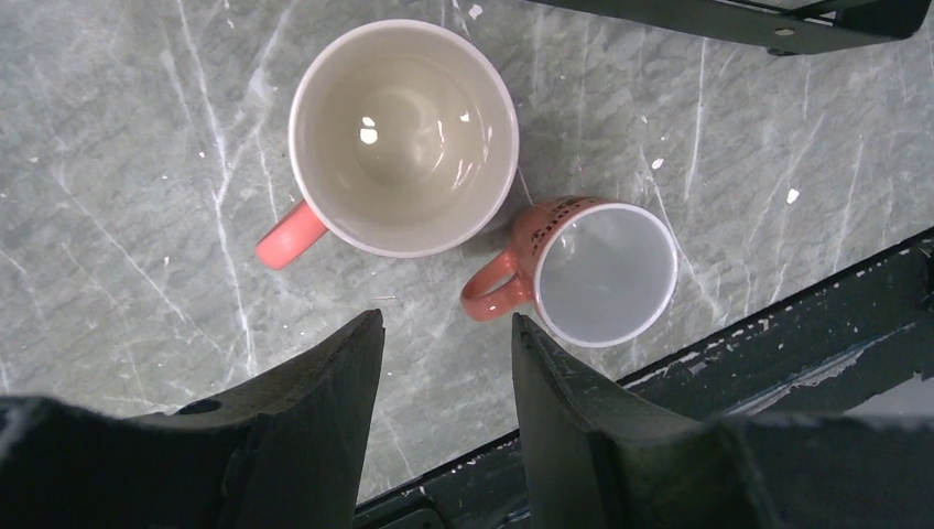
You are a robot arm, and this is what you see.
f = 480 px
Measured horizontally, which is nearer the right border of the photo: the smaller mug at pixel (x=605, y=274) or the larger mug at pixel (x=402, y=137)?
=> the smaller mug
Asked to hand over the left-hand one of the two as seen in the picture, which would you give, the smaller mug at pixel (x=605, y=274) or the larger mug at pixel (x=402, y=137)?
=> the larger mug
